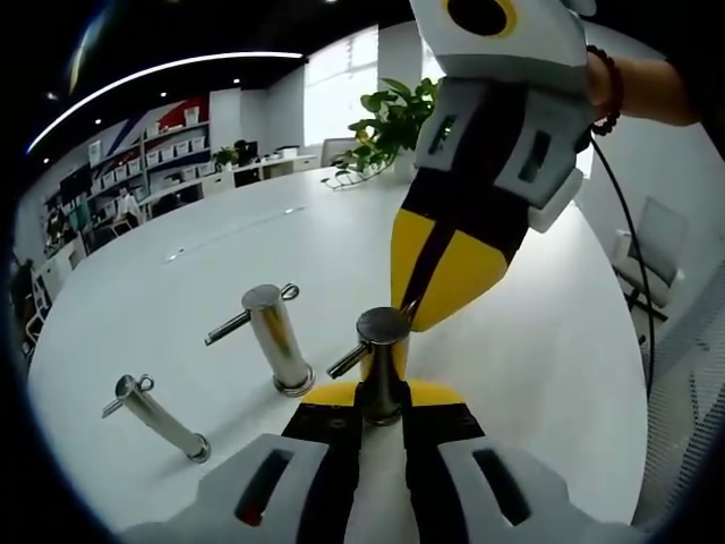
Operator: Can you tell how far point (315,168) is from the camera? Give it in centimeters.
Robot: The camera is 306.4 cm from point (315,168).
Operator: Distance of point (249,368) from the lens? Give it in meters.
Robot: Somewhere near 0.137 m.
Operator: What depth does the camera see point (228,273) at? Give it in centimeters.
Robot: Close to 24.2 cm.
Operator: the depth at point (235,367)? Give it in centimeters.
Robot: 13.6 cm.
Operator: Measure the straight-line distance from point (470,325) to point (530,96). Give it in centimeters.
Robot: Roughly 16.0 cm in a straight line.
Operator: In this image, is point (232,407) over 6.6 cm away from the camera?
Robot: Yep.
